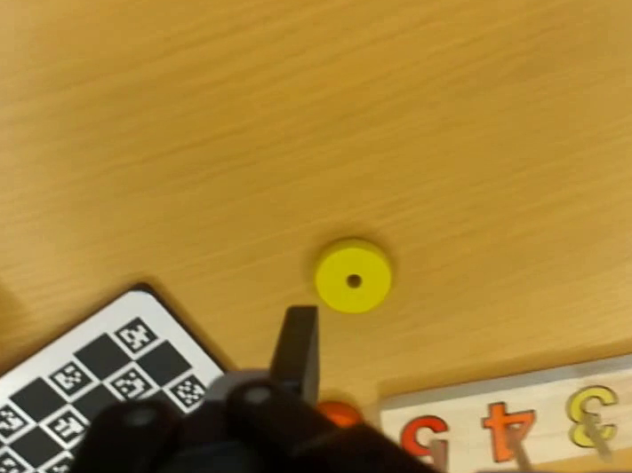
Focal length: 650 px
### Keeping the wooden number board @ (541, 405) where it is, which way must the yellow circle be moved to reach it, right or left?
right

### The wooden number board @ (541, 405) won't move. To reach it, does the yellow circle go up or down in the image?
down

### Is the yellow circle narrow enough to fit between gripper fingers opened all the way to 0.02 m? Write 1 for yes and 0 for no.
0

